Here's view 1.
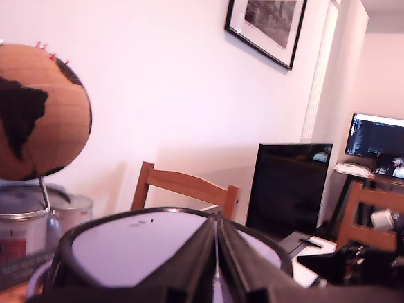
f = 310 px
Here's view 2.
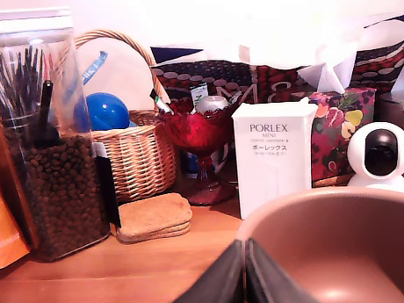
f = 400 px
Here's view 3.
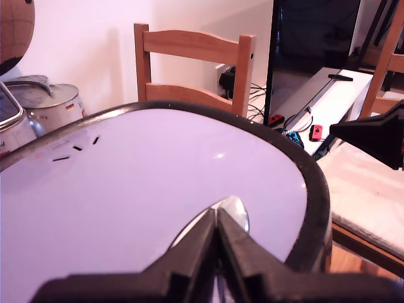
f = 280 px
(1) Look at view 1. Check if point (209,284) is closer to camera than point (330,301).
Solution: no
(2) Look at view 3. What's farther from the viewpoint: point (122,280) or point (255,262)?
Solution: point (255,262)
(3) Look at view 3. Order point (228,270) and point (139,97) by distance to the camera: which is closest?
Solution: point (228,270)
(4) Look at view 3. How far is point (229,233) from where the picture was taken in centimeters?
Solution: 10.3 centimeters
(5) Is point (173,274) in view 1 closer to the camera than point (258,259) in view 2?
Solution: yes
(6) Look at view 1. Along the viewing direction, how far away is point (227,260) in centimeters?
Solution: 9.7 centimeters
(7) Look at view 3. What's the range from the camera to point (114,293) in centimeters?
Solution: 5.4 centimeters
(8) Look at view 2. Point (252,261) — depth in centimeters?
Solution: 11.1 centimeters
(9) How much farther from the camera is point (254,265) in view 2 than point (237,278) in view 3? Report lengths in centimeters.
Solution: 2.5 centimeters
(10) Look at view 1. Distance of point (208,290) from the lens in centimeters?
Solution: 10.3 centimeters
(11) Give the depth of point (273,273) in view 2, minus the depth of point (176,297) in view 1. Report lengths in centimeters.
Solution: 3.9 centimeters
